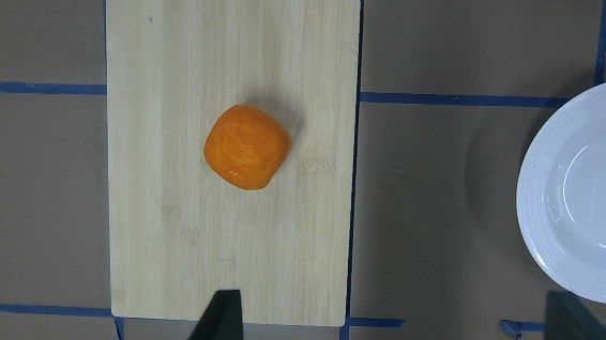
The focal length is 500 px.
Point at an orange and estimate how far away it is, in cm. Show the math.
Position in the image: (247, 148)
Opposite edges: (224, 180), (268, 114)
Apparent size = √((268 − 224)² + (180 − 114)²) = 79 px
Real size ≈ 7.0 cm
Depth = focal length × real size / apparent size = 500 × 7.0 / 79 = 44.3 cm
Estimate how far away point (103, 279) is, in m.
0.521
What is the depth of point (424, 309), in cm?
52.4
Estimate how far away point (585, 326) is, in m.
0.125
